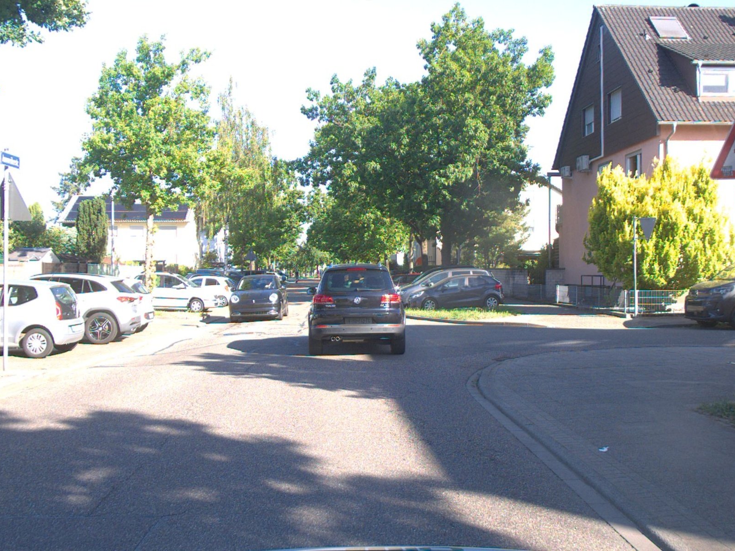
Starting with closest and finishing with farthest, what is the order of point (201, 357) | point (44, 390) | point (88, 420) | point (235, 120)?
point (88, 420), point (44, 390), point (201, 357), point (235, 120)

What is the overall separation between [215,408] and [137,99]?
22866mm

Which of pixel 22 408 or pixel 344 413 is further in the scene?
pixel 22 408

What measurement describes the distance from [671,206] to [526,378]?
1478 centimetres

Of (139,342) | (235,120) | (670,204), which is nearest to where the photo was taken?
(139,342)

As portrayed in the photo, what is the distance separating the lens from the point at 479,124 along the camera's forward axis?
31772 millimetres

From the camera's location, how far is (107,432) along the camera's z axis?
735cm

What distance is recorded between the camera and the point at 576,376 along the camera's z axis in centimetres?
1056

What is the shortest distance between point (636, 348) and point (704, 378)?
534cm

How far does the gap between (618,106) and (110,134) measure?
2110cm

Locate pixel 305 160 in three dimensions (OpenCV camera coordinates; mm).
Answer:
(-3363, -5970, 40186)

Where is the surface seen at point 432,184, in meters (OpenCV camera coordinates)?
(2.98, -3.99, 34.24)

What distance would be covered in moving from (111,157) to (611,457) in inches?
906

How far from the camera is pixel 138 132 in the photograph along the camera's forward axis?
25.1 m

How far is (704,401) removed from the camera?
318 inches

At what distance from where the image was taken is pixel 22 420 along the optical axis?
26.7 feet

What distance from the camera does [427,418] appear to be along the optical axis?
7.99 meters

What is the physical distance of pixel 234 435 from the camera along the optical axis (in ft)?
23.4

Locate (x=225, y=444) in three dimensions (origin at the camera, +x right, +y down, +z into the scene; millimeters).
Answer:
(-1283, 1453, 6709)

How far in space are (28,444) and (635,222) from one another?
20.5 meters

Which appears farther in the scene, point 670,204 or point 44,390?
point 670,204

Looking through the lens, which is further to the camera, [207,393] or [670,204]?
[670,204]

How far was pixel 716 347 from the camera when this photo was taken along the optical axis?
570 inches
